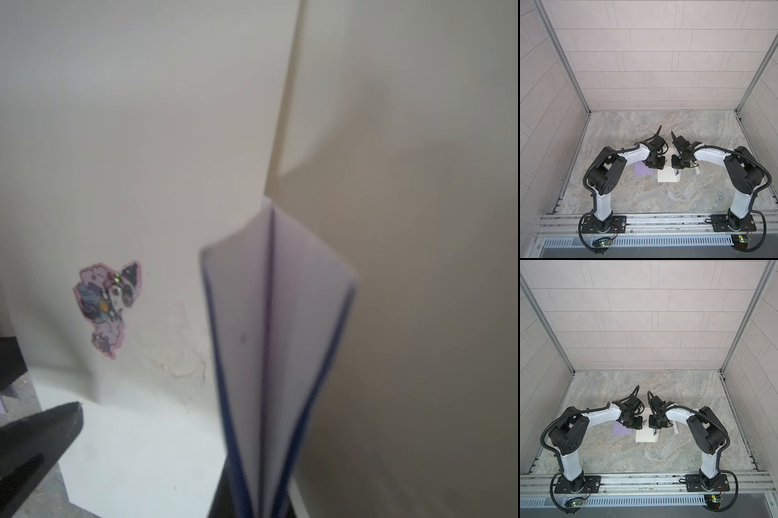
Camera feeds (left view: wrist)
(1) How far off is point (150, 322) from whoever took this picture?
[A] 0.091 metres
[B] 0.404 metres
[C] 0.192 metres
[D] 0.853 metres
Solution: A
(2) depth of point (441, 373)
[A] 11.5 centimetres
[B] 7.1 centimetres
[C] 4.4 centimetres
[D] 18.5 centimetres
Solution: B
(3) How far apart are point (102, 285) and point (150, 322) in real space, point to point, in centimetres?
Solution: 2.0 centimetres.
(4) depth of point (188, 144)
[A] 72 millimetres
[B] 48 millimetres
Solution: A
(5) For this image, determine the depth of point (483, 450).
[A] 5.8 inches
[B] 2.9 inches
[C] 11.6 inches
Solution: B
